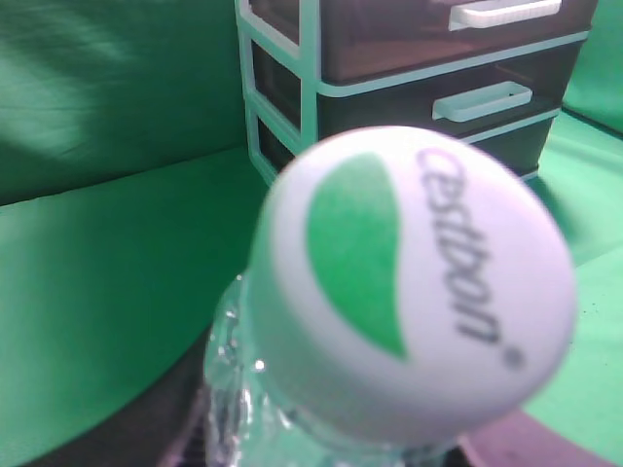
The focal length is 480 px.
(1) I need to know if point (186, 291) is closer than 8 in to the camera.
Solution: no
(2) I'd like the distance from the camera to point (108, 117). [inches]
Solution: around 22.5 in
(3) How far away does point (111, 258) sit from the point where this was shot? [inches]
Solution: around 20.7 in
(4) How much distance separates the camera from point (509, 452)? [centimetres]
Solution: around 6.4 cm
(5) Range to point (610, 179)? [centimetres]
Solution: around 62.5 cm
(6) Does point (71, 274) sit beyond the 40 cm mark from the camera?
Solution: yes
